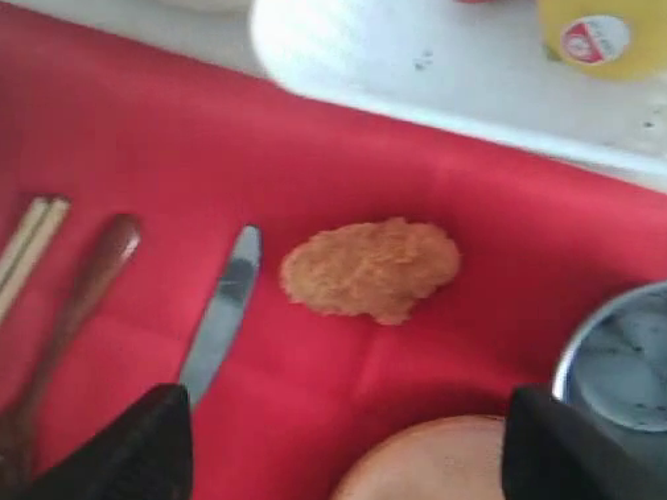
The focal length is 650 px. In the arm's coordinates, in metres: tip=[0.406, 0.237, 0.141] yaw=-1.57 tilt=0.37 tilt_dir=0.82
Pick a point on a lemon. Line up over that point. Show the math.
Lemon: pixel (617, 19)
Going straight down, the gripper lands at: (445, 297)
Gap right in the picture ≈ 0.053 m
Gap up in the picture ≈ 0.097 m
Picture right, in the arm's axes = (cos(yaw), sin(yaw)) = (cos(-1.57), sin(-1.57)) = (0.001, -1.000)
Picture up, in the arm's axes = (-sin(yaw), cos(yaw)) = (1.000, 0.001)
Move = gap right × picture right + gap up × picture up = 0.053 × (0.001, -1.000) + 0.097 × (1.000, 0.001) = (0.097, -0.053) m
New position = tip + move = (0.406, 0.237) + (0.097, -0.053) = (0.503, 0.184) m
Distance to move = √(0.097² + (-0.053)²) = 0.111 m
Lined up before the move (within 0.02 m)? 0.111 ≥ 0.02, so no
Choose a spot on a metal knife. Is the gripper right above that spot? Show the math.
Metal knife: pixel (223, 313)
Going straight down, the gripper lands at: (445, 297)
Gap right in the picture ≈ -0.099 m
Gap up in the picture ≈ -0.014 m
Picture right, in the arm's axes = (cos(yaw), sin(yaw)) = (cos(-1.57), sin(-1.57)) = (0.001, -1.000)
Picture up, in the arm's axes = (-sin(yaw), cos(yaw)) = (1.000, 0.001)
Move = gap right × picture right + gap up × picture up = -0.099 × (0.001, -1.000) + (-0.014) × (1.000, 0.001) = (-0.014, 0.099) m
New position = tip + move = (0.406, 0.237) + (-0.014, 0.099) = (0.392, 0.336) m
Distance to move = √((-0.014)² + 0.099²) = 0.100 m
Lined up (within 0.02 m)? 0.100 ≥ 0.02, so no
